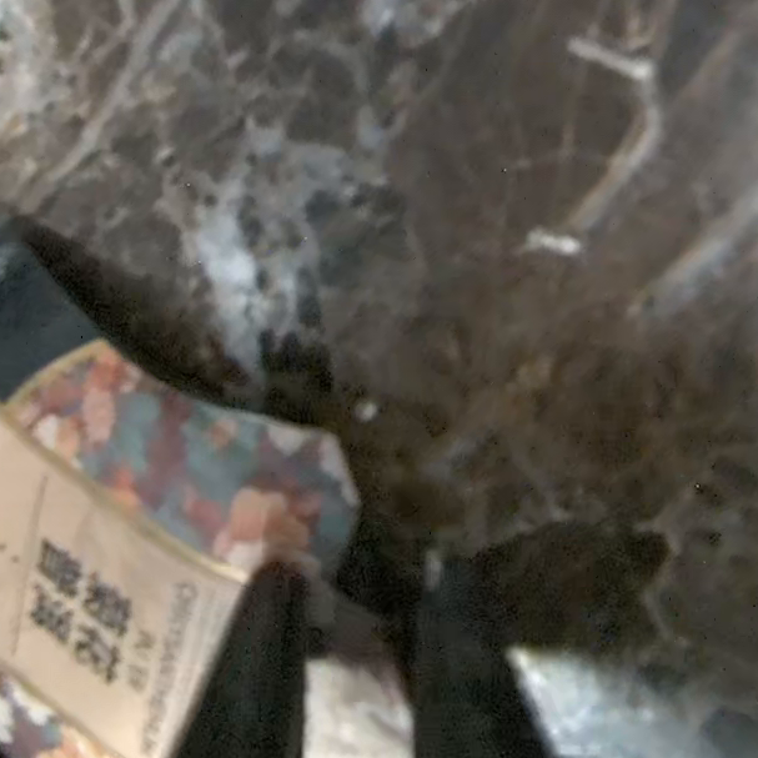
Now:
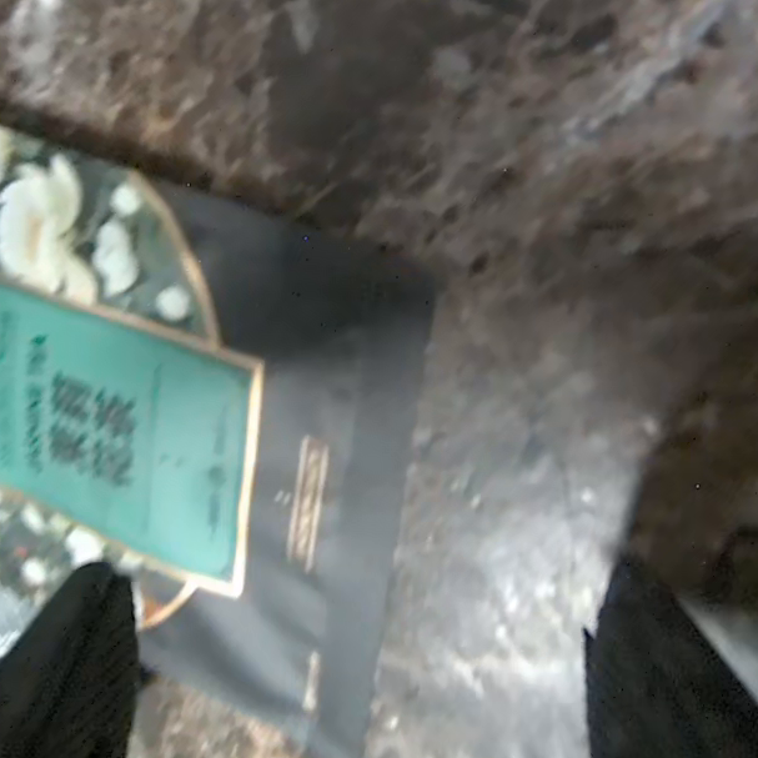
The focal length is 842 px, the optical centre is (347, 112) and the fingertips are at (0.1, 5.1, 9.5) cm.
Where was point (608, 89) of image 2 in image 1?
out of view
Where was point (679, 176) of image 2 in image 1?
[14, 152]
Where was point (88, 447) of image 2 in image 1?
out of view
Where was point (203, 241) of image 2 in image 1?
out of view
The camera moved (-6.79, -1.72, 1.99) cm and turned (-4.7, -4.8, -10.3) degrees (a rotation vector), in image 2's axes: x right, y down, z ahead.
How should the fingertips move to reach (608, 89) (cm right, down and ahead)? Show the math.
In image 1: out of view, so can't triangulate
Estimated depth ≈ 9.1 cm
Right of the camera = (x - centre x) × depth / focal length = (608 - 347) × 9.1 / 842 = 2.8 cm
Down from the camera = (y - centre y) × depth / focal length = (89 - 112) × 9.1 / 842 = -0.2 cm
Offset = (right, down, depth) - fingertips = (2.8, -0.2, 9.1) - (0.1, 5.1, 9.5) = (2.7, -5.3, -0.4) cm
Between the fingers? no
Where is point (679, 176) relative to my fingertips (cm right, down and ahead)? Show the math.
In image 1: (14, 152)
Lens distortion: small
Corrected for the turn = (14, 152) rotated by (4.7, 4.8, 10.3) degrees = (97, 31)
Parallax in x = 97 - 679 = -582 px
Pixels from centre = 97 - 347 = -250 px
Depth = (focal length × move right - pixels from centre × move ahead) / parallax = (842 × (-6.79) - (-250) × 1.99) / (-582) = (-5717.18 - (-497.5)) / (-582) = -5219.68 / (-582) = 9.0 cm
Right of the camera = (x - centre x) × depth / focal length = (679 - 347) × 9.0 / 842 = 3.5 cm
Down from the camera = (y - centre y) × depth / focal length = (176 - 112) × 9.0 / 842 = 0.7 cm
Offset = (right, down, depth) - fingertips = (3.5, 0.7, 9.0) - (0.1, 5.1, 9.5) = (3.4, -4.4, -0.5) cm
Between the fingers? no
